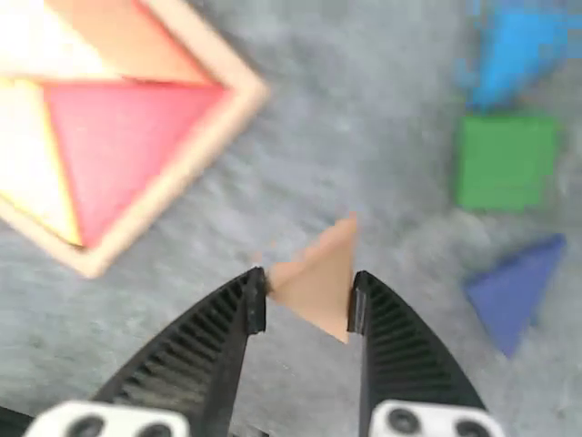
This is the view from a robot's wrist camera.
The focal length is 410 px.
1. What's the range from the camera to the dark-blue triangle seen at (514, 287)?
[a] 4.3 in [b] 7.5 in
[b]
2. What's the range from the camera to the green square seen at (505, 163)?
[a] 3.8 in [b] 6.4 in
[b]
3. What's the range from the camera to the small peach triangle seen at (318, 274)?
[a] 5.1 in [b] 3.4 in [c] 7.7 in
[a]
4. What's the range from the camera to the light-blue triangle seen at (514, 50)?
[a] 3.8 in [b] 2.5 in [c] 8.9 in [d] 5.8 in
[d]
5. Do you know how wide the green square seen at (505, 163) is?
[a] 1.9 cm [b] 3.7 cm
[b]
